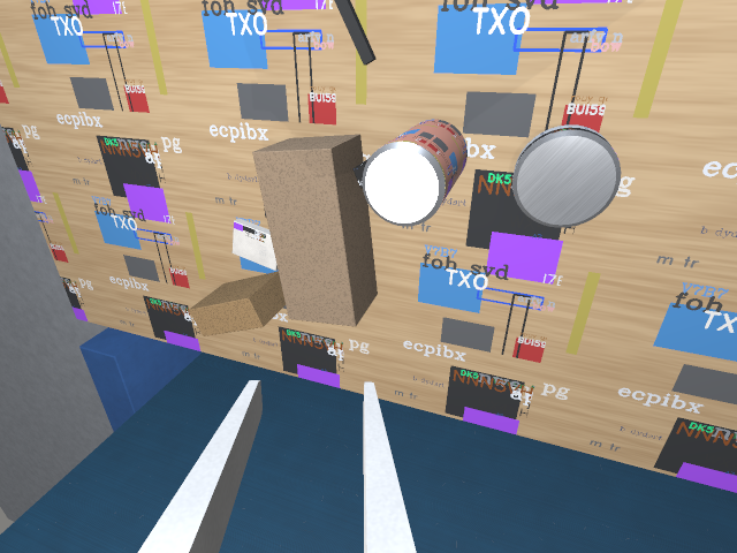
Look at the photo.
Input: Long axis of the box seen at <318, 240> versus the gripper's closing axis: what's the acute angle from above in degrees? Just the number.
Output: 82
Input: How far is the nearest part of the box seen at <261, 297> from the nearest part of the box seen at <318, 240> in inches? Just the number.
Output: 1.7
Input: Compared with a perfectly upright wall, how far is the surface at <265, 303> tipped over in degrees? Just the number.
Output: 0
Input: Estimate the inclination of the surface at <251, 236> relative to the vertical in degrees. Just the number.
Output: 90
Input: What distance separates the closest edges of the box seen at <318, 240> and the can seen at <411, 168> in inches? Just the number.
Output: 1.7
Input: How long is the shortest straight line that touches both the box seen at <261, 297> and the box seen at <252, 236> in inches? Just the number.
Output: 0.2
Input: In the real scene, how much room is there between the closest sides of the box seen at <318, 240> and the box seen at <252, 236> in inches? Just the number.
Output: 1.3
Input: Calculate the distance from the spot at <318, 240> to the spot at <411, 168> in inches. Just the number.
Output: 5.8
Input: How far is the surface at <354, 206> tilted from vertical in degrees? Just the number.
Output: 0
